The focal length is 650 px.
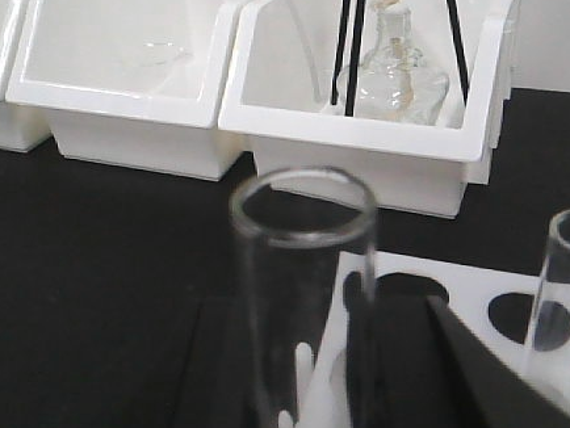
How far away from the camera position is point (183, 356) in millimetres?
94

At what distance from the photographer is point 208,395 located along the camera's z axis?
87 mm

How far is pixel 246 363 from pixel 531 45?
49.8 cm

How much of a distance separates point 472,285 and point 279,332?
0.364 ft

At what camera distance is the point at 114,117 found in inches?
16.32

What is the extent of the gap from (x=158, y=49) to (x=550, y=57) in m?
0.327

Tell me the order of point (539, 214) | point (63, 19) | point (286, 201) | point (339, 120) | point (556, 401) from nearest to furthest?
point (286, 201)
point (556, 401)
point (339, 120)
point (539, 214)
point (63, 19)

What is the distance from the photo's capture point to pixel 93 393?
0.296 m

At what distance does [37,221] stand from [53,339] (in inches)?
4.48

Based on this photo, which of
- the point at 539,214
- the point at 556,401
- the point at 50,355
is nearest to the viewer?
the point at 556,401

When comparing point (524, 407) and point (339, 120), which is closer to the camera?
point (524, 407)

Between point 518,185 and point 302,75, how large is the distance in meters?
0.171

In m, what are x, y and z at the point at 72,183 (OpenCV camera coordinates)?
(-0.144, -0.021, 0.452)

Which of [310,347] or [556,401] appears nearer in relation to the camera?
[310,347]

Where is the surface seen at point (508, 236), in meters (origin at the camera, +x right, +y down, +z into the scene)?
(0.127, 0.013, 0.367)

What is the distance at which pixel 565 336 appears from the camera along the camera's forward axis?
130 millimetres

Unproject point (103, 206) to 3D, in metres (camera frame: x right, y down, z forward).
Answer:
(-0.116, -0.005, 0.424)

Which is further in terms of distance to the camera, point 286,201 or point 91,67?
point 91,67

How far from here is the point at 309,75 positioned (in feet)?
1.586

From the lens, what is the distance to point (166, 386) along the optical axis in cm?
8.8

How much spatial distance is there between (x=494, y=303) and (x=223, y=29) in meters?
0.268

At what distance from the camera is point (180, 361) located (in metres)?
0.093

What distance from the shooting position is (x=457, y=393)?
0.285 feet
